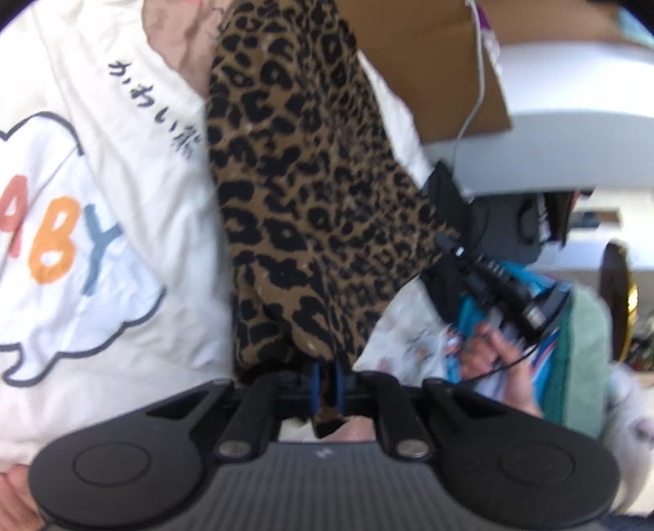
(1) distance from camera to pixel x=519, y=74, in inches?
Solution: 19.0 in
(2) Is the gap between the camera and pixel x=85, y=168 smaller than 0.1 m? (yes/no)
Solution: No
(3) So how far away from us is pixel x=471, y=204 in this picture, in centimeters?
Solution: 66.2 cm
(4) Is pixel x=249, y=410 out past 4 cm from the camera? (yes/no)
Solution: Yes
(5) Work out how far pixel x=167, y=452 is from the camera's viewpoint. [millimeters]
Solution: 53 mm
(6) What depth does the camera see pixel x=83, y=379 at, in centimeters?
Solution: 13.9 cm
